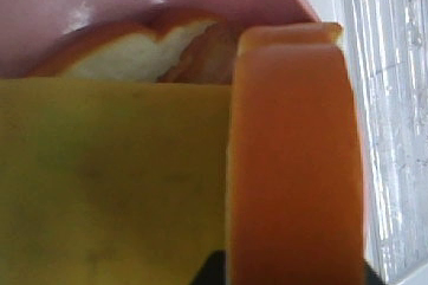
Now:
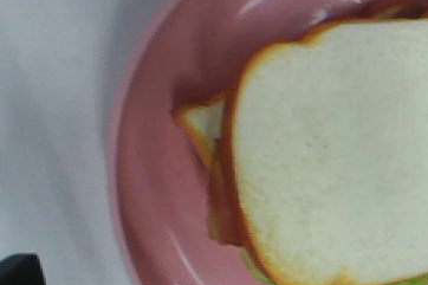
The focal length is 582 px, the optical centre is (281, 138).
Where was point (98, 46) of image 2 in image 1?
out of view
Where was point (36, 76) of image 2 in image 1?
out of view
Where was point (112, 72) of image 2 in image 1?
out of view
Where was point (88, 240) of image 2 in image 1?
out of view
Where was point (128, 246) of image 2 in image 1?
out of view
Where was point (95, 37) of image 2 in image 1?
out of view
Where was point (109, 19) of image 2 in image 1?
out of view
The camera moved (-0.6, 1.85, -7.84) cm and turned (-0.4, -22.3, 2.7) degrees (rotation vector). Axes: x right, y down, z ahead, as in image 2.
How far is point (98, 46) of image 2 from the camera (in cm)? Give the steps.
Same point in image 1: out of view, so can't triangulate
Depth ≈ 24.2 cm
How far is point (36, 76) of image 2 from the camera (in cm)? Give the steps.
Same point in image 1: out of view, so can't triangulate
Depth ≈ 23.5 cm
